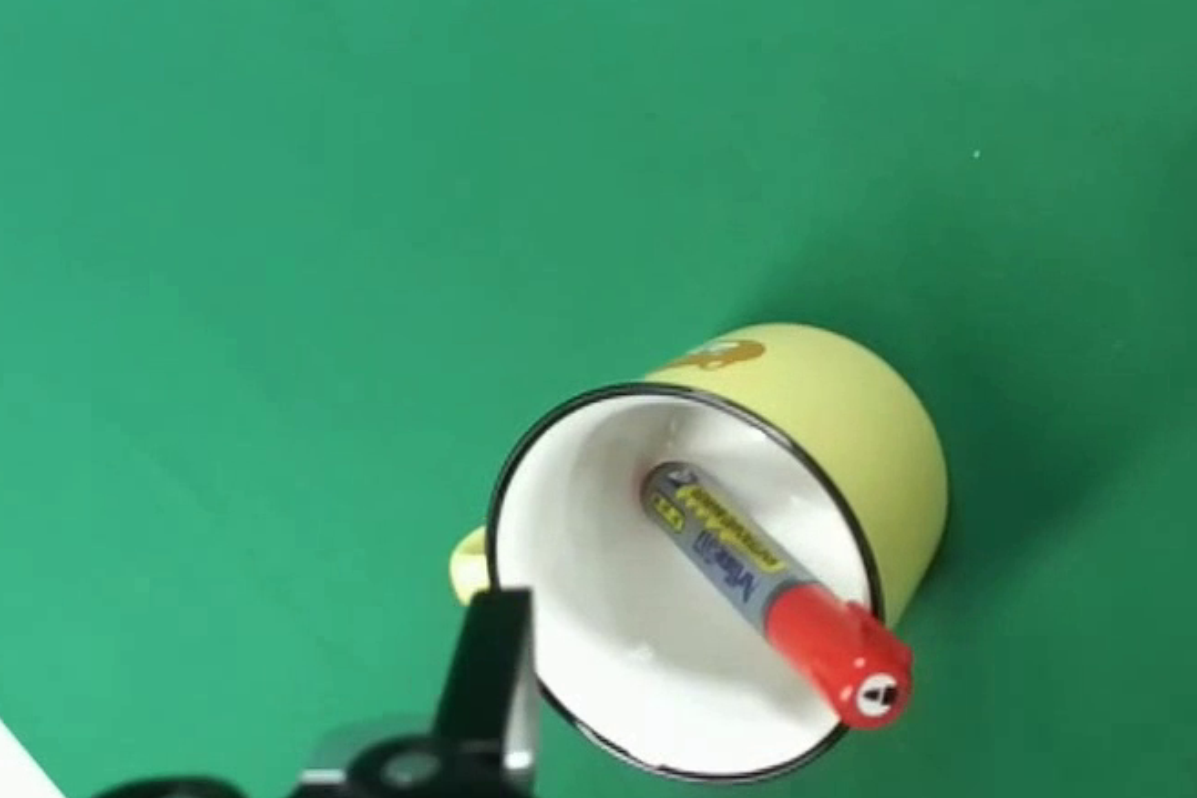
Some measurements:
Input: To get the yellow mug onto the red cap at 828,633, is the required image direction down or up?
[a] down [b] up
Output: a
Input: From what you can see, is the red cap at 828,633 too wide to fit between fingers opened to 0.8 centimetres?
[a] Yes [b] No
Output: a
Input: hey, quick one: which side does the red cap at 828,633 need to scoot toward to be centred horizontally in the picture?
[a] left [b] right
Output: a
